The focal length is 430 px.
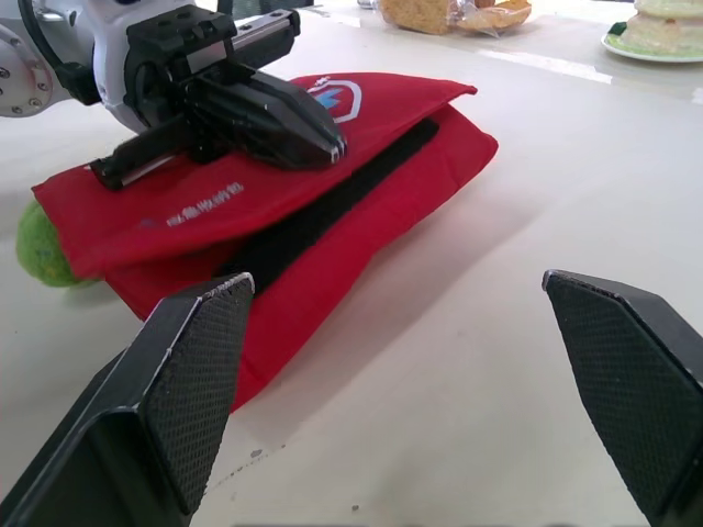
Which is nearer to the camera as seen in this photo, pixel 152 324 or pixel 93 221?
pixel 152 324

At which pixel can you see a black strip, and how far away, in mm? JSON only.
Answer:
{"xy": [320, 202], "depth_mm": 177}

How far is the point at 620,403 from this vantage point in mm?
75

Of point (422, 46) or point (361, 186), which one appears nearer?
point (361, 186)

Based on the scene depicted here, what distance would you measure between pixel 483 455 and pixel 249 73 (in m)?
0.17

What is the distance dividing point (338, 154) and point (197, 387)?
11.8 cm

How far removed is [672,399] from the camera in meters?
0.06

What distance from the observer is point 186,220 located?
0.16 metres

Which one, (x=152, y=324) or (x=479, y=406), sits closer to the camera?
(x=152, y=324)

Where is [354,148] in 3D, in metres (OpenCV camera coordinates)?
(0.001, -0.047, 0.176)

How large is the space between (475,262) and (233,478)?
0.14 meters

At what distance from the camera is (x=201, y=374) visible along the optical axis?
2.85 inches

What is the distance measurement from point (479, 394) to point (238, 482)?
0.09m

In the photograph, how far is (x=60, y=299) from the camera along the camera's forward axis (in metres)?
0.21

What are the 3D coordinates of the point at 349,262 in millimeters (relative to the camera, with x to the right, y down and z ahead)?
(-1, 1, 174)

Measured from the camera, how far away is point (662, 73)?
1.270ft

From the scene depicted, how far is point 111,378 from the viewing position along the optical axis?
0.06 meters

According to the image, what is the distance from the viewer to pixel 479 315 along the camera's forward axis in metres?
0.18
